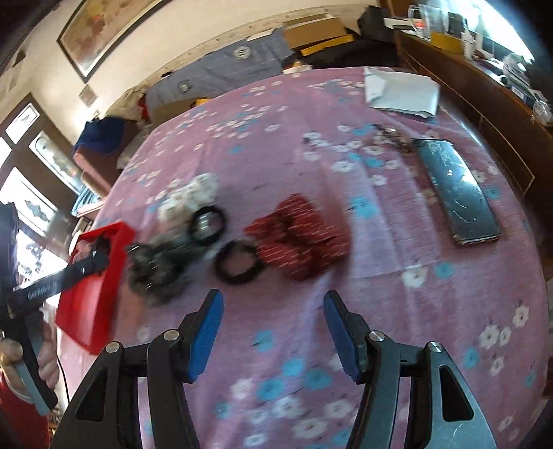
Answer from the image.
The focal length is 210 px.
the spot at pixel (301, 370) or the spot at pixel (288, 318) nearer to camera The spot at pixel (301, 370)
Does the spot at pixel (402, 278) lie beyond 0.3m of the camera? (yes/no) No
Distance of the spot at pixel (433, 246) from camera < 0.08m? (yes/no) No
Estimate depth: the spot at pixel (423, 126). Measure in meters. 0.236m
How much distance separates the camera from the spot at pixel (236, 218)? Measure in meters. 0.261m
